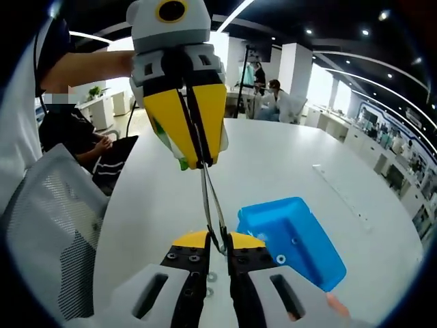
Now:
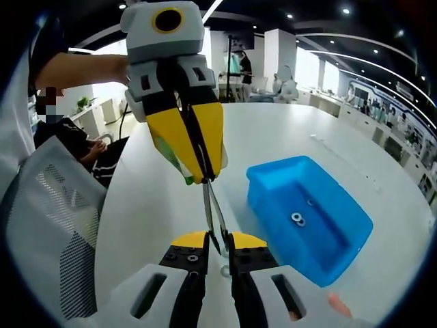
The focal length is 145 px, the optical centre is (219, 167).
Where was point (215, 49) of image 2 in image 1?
[231, 57]
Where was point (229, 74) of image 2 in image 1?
[242, 84]
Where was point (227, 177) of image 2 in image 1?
[222, 206]
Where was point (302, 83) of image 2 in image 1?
[313, 101]
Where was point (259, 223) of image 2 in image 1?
hidden
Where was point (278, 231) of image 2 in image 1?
hidden
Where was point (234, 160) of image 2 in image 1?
[232, 188]
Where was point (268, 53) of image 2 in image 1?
[283, 66]
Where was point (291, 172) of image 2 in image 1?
[282, 211]
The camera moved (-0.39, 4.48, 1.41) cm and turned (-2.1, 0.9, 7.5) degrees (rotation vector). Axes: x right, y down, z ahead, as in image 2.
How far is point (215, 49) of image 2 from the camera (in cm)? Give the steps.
In image 1: (231, 57)
Lens distortion: too large to triangulate
Estimated depth ≈ 300.2 cm
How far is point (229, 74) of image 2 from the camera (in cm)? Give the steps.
In image 1: (242, 84)
Lens distortion: too large to triangulate
Estimated depth ≈ 153.1 cm
